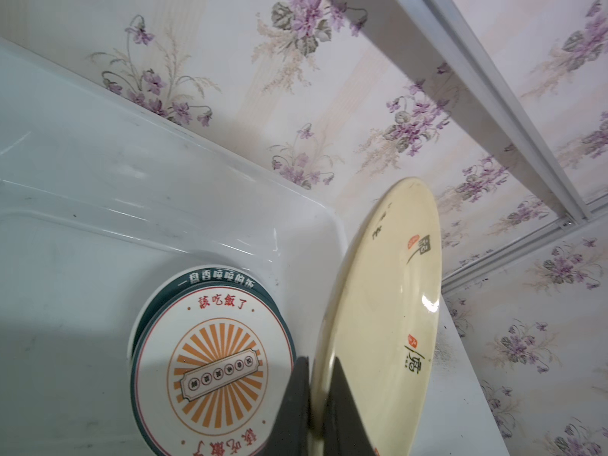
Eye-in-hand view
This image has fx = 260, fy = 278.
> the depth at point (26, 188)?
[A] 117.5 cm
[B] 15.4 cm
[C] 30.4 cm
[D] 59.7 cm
[C] 30.4 cm
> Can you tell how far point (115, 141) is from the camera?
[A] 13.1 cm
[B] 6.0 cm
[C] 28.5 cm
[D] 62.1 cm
[C] 28.5 cm
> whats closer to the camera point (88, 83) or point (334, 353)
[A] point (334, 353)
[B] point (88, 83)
[A] point (334, 353)
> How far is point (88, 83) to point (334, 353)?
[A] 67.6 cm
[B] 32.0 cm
[B] 32.0 cm
